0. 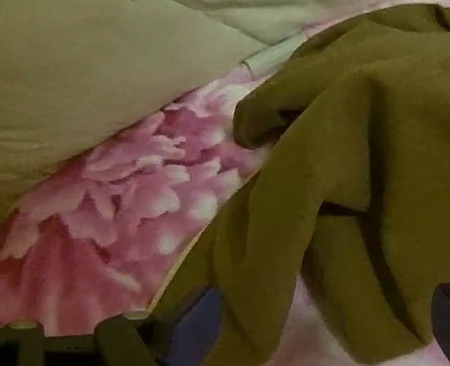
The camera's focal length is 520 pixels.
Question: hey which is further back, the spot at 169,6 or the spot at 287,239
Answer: The spot at 169,6

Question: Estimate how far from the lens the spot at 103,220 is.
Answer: Approximately 314 mm

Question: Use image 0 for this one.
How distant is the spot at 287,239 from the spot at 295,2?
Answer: Approximately 185 mm

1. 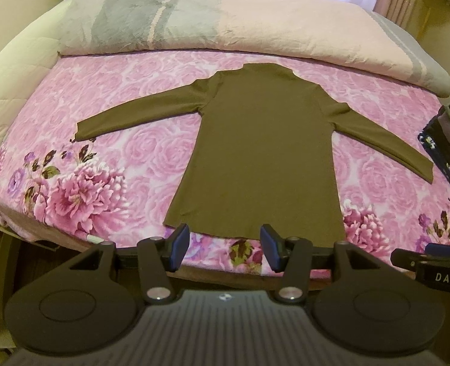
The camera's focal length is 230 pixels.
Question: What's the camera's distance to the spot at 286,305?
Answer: Approximately 56 mm

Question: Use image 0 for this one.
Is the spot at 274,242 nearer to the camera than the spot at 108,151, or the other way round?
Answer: The spot at 274,242

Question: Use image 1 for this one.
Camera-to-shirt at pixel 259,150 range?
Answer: Approximately 541 mm

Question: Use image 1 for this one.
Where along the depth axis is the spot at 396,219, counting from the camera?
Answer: Approximately 450 mm

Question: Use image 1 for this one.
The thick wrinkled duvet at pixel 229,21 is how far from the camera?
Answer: Approximately 698 mm

